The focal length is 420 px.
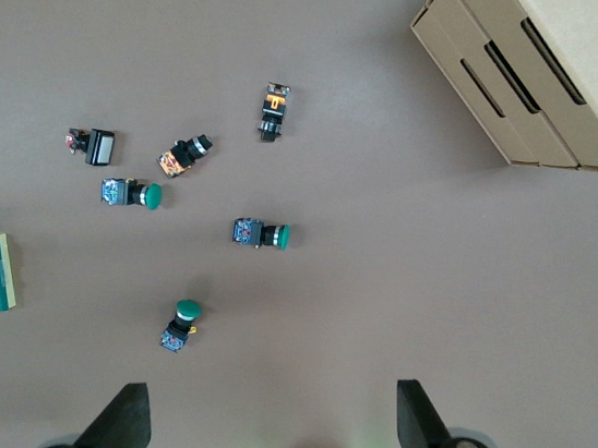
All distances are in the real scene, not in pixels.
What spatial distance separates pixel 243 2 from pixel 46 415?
740mm

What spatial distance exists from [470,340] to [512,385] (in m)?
0.10

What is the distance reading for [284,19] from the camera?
58.3cm

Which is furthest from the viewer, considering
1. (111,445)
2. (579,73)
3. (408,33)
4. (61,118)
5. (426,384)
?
(426,384)

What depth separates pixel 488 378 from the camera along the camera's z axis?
2.177 ft

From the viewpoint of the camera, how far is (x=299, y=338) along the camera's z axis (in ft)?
2.19

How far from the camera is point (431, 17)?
50.1cm

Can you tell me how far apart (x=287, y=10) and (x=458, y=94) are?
26.3 centimetres

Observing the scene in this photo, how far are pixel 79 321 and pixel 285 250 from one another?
0.36m

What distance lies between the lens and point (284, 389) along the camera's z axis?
68.4 centimetres

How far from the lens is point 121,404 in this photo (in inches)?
5.10

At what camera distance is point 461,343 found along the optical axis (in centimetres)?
65.6

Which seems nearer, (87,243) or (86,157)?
(86,157)

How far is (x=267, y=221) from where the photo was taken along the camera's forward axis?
2.083 ft

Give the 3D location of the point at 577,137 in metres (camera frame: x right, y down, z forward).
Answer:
(0.267, -0.082, 0.401)

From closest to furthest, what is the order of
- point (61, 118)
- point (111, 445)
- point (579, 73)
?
point (111, 445), point (579, 73), point (61, 118)

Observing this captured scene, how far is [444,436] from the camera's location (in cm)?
11.3

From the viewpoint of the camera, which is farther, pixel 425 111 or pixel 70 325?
pixel 70 325

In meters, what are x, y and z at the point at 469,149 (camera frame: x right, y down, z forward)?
(0.244, -0.106, 0.602)

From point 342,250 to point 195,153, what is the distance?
255mm

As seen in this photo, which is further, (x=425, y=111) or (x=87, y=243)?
(x=87, y=243)

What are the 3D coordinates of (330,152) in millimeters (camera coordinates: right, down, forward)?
(45, -104, 612)

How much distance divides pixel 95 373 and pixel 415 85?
2.220 feet
